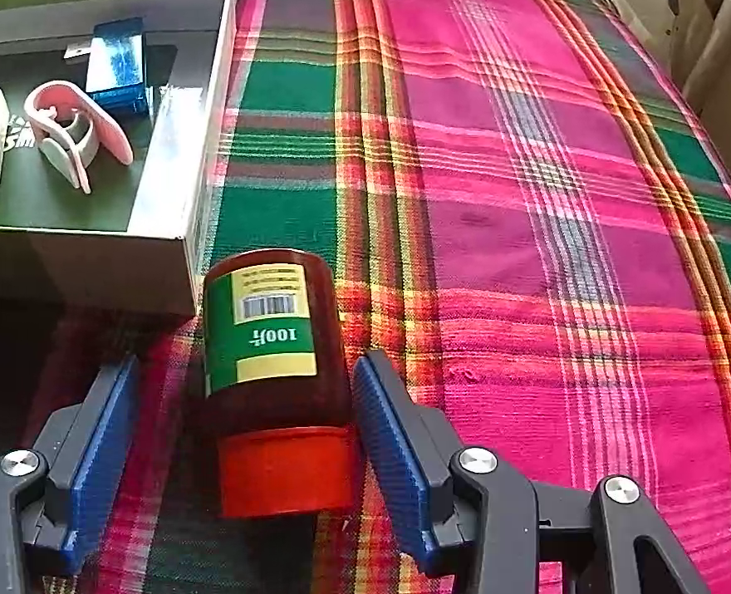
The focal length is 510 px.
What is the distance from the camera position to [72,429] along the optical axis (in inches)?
3.09

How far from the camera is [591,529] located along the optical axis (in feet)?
0.245

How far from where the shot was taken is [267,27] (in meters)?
0.215

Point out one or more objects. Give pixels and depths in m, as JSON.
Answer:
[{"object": "brown bottle", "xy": [267, 342], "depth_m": 0.102}]

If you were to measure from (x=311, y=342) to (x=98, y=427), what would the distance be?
4.6 cm

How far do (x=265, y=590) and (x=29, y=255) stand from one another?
9.7 cm

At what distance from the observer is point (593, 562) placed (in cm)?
7.0

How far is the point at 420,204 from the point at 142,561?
0.133 meters

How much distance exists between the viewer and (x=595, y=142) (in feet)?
0.691

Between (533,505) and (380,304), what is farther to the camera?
(380,304)

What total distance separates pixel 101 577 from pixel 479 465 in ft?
0.279

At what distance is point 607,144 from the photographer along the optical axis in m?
0.212

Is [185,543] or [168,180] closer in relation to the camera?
[185,543]

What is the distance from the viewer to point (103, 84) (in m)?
0.151

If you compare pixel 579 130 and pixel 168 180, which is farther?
pixel 579 130

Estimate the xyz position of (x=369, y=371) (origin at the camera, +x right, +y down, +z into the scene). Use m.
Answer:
(0.001, 0.016, 0.113)

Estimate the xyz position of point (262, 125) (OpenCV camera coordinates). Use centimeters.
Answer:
(-3.7, -6.2, 17.7)

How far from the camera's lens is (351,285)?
0.480 feet
